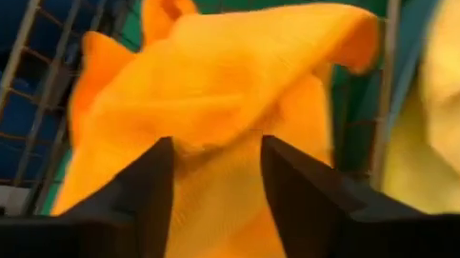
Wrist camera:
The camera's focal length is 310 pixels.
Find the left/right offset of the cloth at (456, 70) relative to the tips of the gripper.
My estimate is 12.3 centimetres to the right.
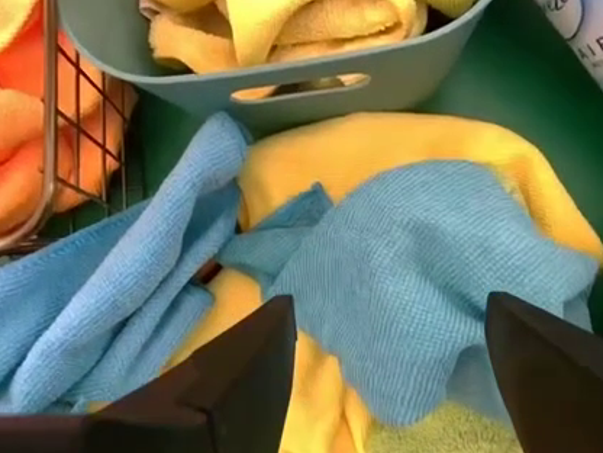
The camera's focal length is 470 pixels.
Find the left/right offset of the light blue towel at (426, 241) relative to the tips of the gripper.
My estimate is 2.1 centimetres to the right.
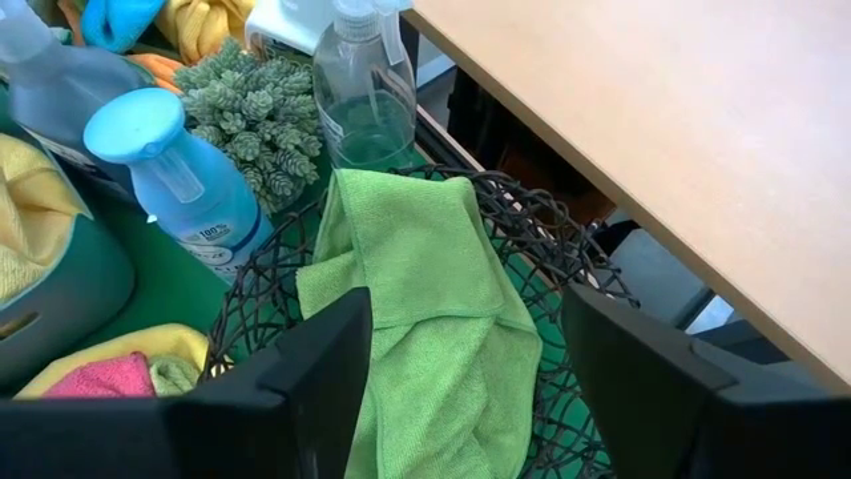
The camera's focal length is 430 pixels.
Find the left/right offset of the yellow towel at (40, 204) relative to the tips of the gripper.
My estimate is 32.8 centimetres to the left.
